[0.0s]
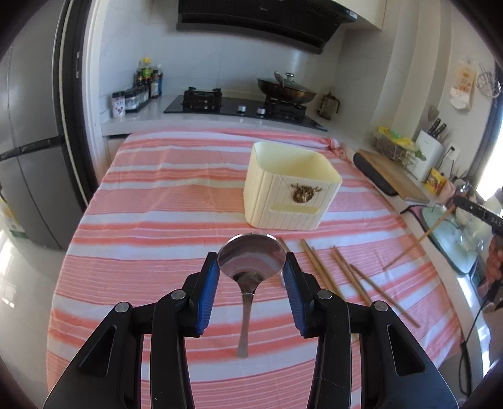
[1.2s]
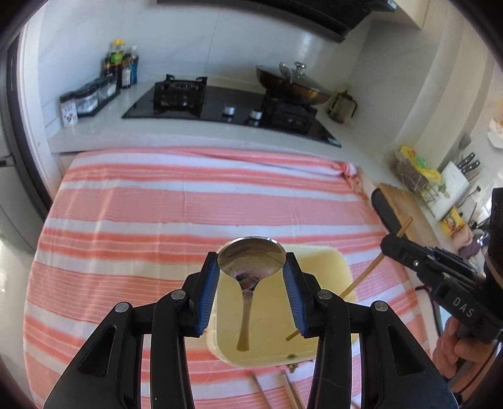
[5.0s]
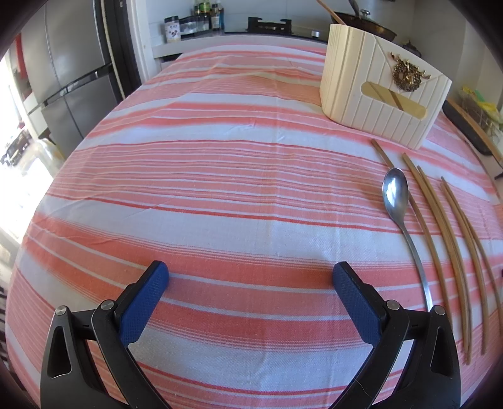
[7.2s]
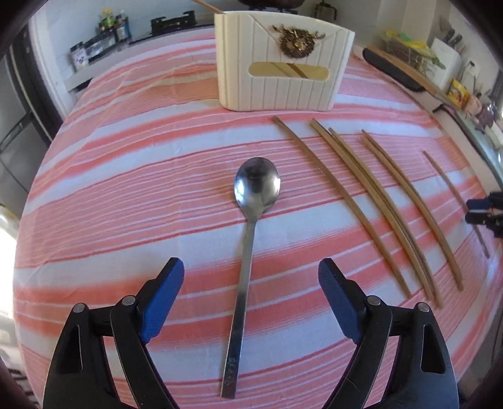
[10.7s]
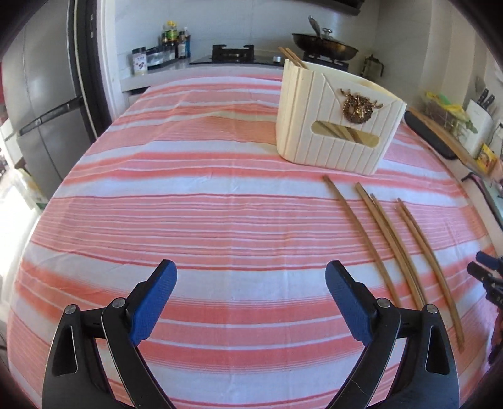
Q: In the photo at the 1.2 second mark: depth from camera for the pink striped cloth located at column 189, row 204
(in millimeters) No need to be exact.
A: 366 mm
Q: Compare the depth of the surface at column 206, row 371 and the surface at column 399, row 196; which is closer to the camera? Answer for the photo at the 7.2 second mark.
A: the surface at column 206, row 371
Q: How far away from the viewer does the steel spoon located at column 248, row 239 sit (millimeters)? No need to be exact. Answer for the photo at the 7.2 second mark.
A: 138 mm
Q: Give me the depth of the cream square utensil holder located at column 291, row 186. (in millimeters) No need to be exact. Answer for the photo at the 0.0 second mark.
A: 308 mm
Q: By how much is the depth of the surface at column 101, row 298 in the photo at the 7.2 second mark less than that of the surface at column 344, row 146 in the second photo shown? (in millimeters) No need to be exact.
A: 568 mm
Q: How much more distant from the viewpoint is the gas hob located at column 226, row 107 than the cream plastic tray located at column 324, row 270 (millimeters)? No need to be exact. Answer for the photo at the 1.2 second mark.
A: 305 mm
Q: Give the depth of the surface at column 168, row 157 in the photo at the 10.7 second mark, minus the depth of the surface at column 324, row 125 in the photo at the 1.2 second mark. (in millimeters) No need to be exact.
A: -549 mm
